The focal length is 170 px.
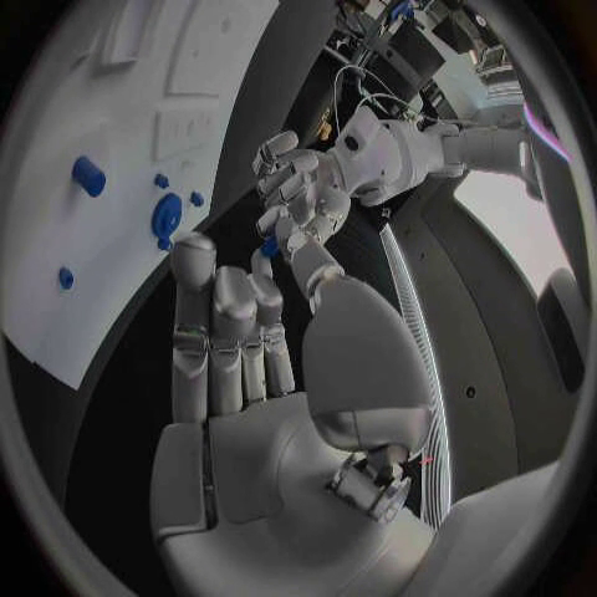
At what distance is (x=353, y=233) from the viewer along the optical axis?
208.4cm

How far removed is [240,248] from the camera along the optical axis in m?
0.983

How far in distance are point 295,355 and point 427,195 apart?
270.4cm

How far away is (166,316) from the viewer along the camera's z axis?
58.8cm

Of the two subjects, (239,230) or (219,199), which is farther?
(239,230)

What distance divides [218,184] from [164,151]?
8.46 inches

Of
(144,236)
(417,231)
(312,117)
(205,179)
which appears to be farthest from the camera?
(417,231)

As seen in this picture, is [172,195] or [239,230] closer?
[172,195]

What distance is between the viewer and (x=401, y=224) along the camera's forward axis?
234.8cm

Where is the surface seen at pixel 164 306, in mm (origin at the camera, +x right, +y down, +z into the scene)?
(-555, 29, 602)

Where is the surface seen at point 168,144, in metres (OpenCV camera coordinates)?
(-0.156, -0.153, 0.141)

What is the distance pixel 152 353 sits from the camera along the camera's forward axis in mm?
495

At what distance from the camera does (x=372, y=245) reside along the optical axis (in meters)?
2.316

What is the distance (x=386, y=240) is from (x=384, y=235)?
0.411 ft

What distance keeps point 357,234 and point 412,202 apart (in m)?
1.234

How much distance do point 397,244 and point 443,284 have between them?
3.583 ft

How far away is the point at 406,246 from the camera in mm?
2124

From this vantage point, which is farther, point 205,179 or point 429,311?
point 429,311

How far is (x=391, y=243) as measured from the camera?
97.78 inches

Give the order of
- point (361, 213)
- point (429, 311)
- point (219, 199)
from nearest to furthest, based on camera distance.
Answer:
1. point (219, 199)
2. point (429, 311)
3. point (361, 213)

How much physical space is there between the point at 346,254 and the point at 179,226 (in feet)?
5.384

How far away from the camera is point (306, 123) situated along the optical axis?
1024mm

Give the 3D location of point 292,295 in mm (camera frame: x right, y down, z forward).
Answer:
(-2, -15, 1055)
